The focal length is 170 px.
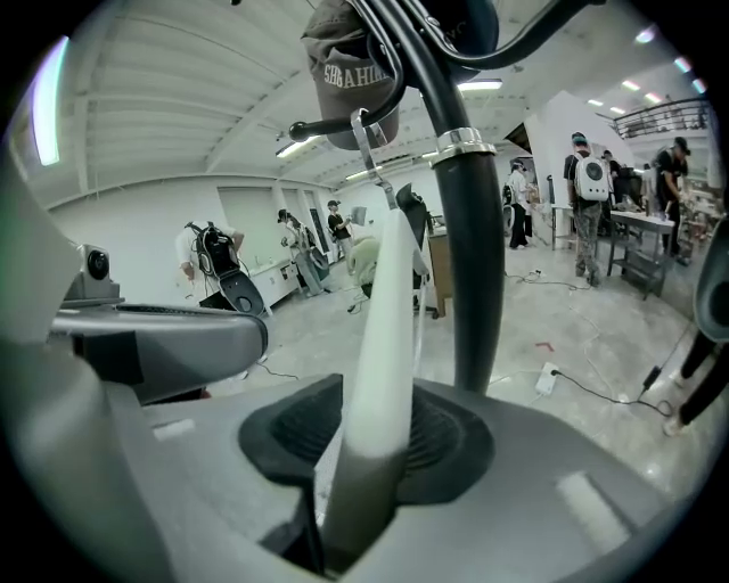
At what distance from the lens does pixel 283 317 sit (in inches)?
102.17

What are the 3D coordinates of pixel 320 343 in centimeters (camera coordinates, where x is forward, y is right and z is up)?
(169.2, -46.2, -52.3)

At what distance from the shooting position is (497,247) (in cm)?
11.6

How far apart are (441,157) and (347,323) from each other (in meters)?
1.88

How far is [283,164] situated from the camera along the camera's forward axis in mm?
3106

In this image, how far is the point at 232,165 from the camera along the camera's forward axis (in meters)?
2.28

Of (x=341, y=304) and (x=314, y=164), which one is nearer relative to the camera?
(x=341, y=304)

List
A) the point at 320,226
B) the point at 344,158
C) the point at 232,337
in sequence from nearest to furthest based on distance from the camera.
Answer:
the point at 232,337, the point at 344,158, the point at 320,226

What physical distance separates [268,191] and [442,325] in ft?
14.14

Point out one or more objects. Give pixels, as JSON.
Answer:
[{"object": "grey cap", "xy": [349, 68]}]

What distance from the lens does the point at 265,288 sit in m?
2.73

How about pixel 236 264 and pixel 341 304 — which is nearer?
pixel 236 264

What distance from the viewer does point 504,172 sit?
3.36 meters

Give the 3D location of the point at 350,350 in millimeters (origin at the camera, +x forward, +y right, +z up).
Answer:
(1474, -137, -512)

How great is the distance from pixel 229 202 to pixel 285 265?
5.405 feet

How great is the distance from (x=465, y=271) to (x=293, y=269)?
11.792ft

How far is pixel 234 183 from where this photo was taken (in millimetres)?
2504

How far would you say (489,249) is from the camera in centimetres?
11.7
